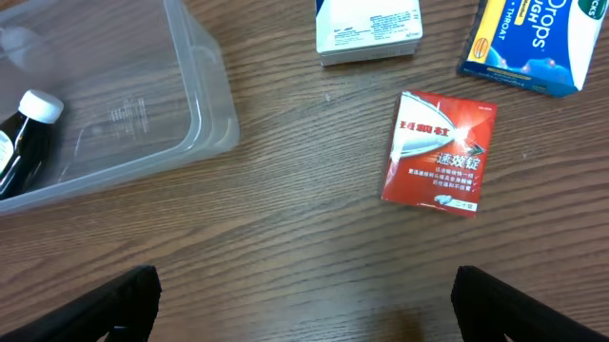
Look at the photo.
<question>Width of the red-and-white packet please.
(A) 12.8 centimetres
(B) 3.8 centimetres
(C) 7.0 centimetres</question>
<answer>C</answer>
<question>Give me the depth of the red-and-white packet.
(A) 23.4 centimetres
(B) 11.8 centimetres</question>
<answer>A</answer>
